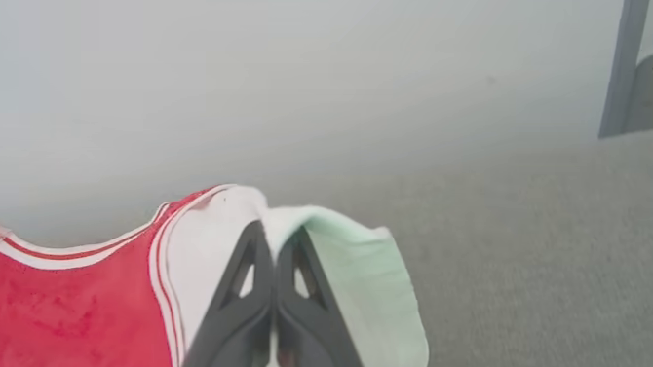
Input: Do you think the surface at (234, 160) or the surface at (5, 312) is closer to the camera?
Output: The surface at (5, 312) is nearer the lens.
Input: How far is the surface at (408, 215) from me, looking through this camera? A rough figure will do.
Output: Its depth is about 387 mm.
Input: Looking at this photo, is the surface at (254, 145) or the surface at (521, 335) farther from where the picture was taken?
Output: The surface at (254, 145) is farther.
Input: Give an estimate of the distance between the surface at (94, 110) and the surface at (408, 215). A rough figure will do.
Output: About 352 mm, straight-line.
Input: How far is it from the surface at (234, 160) over to the surface at (254, 145)? A rough figure will do.
Output: About 35 mm, straight-line.
Input: please estimate depth for the surface at (314, 28)
A rough figure will do.
Output: It's about 450 mm away.
